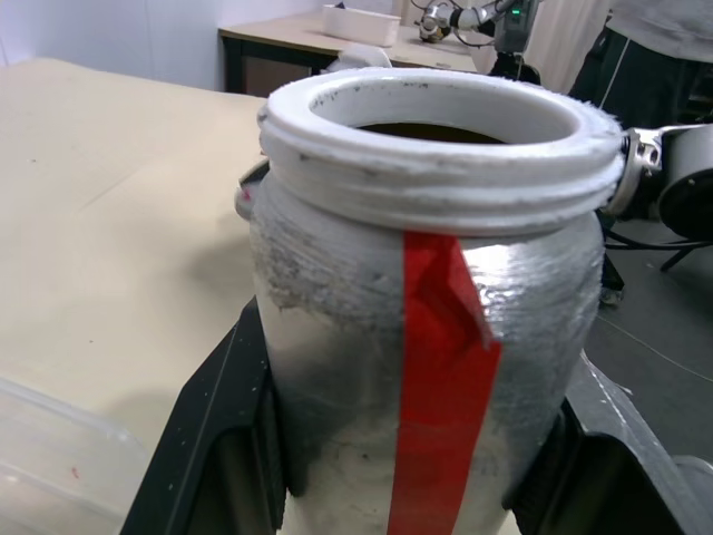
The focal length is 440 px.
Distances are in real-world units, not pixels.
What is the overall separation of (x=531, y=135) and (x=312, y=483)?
0.060 metres

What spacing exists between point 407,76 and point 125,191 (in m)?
0.381

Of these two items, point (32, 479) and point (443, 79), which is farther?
point (32, 479)

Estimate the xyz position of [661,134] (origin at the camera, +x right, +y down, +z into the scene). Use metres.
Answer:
(0.220, -0.096, 0.313)

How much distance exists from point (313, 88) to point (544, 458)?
6.1 cm

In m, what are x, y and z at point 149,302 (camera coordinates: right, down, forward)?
(-0.128, 0.022, 0.272)

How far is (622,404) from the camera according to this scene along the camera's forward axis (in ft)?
0.204

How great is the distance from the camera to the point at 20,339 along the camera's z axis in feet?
0.784

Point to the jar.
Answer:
(368, 336)

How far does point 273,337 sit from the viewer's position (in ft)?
0.194

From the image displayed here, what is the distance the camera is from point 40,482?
0.179 metres

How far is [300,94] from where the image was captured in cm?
6.0

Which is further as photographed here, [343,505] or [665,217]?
[665,217]

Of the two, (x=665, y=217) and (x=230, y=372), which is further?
(x=665, y=217)

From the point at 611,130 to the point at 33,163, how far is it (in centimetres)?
48.3

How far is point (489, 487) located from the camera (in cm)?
6.1

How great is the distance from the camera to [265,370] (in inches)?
2.53

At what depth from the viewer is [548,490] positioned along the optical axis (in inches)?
2.46
